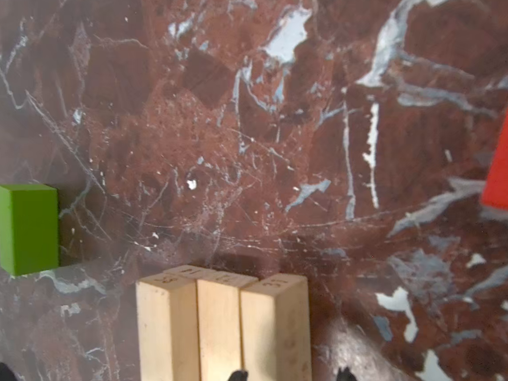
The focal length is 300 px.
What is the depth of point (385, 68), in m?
0.10
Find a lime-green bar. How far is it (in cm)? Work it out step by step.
Pixel: (28, 228)
Edge pixels: (27, 184), (31, 273)
Size in pixels = sqrt((31 - 27)**2 + (273 - 184)**2) = 89 px
Actual size ~ 6.4 cm
Depth = focal length * actual size / size in pixels = 300 * 6.4 / 89 = 21.6 cm
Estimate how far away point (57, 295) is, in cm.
25.3
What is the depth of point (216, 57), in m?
0.14
